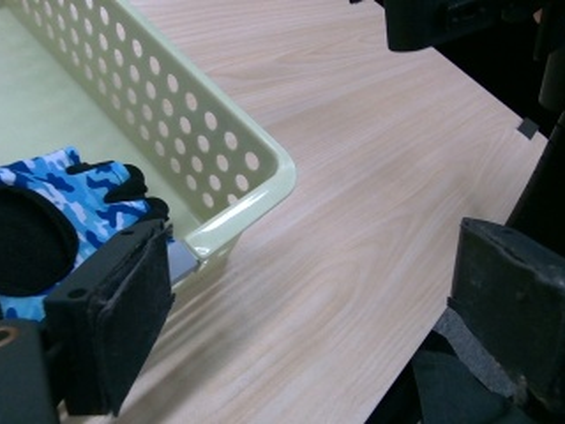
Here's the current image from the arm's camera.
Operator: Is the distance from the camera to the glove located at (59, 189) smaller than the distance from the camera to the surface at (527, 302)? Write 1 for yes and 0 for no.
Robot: 0
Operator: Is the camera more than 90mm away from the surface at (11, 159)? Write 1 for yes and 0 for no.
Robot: 1
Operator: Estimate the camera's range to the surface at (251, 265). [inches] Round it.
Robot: Approximately 9in.
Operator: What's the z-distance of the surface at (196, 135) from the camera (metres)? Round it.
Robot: Approximately 0.20m.
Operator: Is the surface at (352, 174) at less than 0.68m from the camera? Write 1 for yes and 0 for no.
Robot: 1
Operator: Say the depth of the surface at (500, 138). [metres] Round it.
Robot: Approximately 0.43m.
